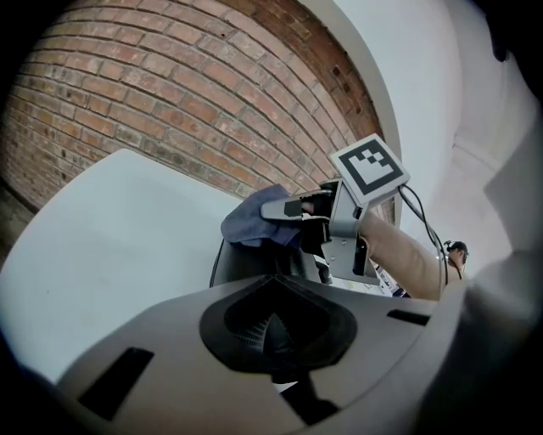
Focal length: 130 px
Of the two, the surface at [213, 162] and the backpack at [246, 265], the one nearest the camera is the backpack at [246, 265].
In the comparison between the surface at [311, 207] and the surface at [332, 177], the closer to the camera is the surface at [311, 207].
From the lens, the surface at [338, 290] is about 73 millimetres away.
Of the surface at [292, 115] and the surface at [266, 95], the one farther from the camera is the surface at [292, 115].
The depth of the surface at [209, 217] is 353 millimetres.
